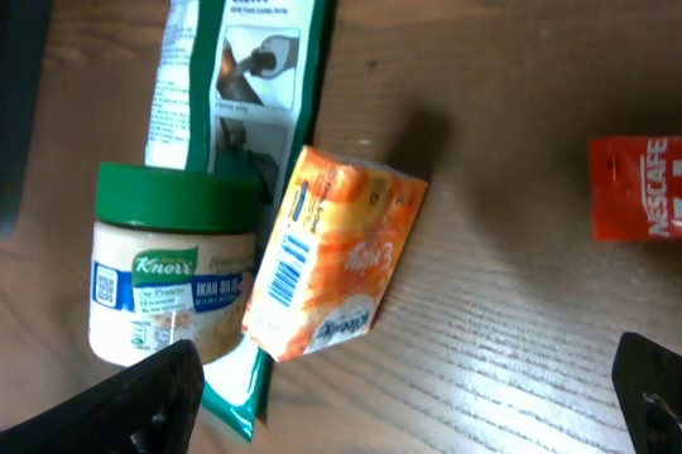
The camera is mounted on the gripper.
**If the true camera distance of the green packet seen at column 240, row 56 were mistakenly recorded as the distance of the small orange tissue pack seen at column 351, row 201, would the recorded value for the small orange tissue pack seen at column 351, row 201 be too low or too high?**
too high

**If someone said the small orange tissue pack seen at column 351, row 201 is nearer the camera than the green packet seen at column 240, row 56, would they be right or wrong?**
right

**Which direction should a lid resting on the green packet seen at column 240, row 56 be shifted in the image to cover the small orange tissue pack seen at column 351, row 201 instead, right or left?**
right

**To stop the green packet seen at column 240, row 56 from being pushed sideways into the small orange tissue pack seen at column 351, row 201, which side of the green packet seen at column 240, row 56 should a stopper go on, right or left, as the camera sees it?**
right

